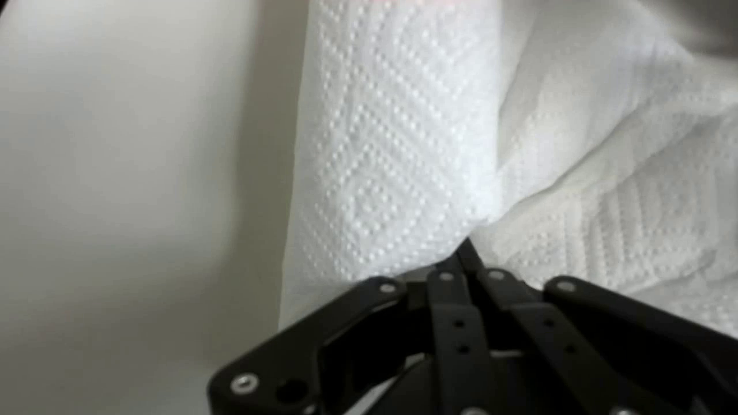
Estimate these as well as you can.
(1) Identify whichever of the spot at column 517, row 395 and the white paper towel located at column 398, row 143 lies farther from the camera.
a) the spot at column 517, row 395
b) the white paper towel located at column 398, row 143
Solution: b) the white paper towel located at column 398, row 143
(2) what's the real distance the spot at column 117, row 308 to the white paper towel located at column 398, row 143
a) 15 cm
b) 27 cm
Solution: a) 15 cm
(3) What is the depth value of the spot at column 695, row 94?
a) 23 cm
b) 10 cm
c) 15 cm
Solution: c) 15 cm
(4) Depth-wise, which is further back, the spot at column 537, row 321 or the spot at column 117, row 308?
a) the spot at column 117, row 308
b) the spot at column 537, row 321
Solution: a) the spot at column 117, row 308
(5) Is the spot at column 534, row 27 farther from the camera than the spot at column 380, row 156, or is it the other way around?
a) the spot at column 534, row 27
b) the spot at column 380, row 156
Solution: a) the spot at column 534, row 27
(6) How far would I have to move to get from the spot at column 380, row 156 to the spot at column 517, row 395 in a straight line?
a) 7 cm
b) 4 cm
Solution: a) 7 cm
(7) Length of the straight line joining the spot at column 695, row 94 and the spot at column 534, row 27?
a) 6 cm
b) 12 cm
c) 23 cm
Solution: a) 6 cm
